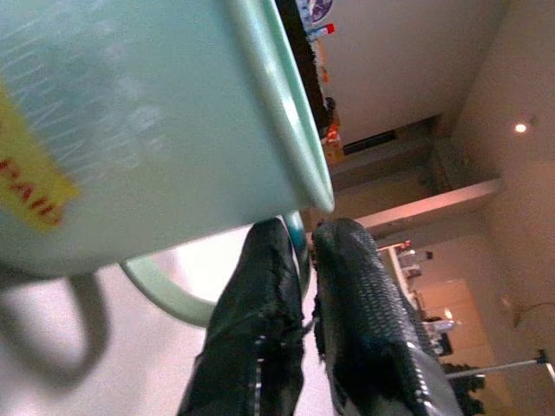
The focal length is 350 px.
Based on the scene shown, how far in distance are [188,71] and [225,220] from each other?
0.036 m

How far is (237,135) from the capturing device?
0.226 feet

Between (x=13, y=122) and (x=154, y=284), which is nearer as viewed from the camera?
(x=13, y=122)

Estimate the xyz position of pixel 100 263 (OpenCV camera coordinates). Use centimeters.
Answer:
(-4.8, 1.6, 9.5)

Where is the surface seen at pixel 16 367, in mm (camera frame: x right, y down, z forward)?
(-65, 40, 87)

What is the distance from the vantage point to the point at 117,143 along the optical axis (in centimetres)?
7.0

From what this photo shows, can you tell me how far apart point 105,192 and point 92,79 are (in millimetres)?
25

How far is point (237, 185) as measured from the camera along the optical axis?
78mm

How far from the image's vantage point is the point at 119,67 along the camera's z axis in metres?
0.064

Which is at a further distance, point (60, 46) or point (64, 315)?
point (64, 315)

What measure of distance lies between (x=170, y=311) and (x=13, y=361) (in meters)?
0.041

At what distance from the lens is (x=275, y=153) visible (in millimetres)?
72

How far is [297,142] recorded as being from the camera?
0.071 m

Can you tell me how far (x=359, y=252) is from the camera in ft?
0.238

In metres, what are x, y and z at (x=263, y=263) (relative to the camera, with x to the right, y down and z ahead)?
(-0.003, 0.012, 0.072)

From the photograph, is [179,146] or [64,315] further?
[64,315]

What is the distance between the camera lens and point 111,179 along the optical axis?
7.6cm

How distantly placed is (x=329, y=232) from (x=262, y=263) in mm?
18

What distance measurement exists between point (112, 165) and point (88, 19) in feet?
0.089

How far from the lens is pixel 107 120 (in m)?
0.068

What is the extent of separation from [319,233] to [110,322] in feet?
0.272
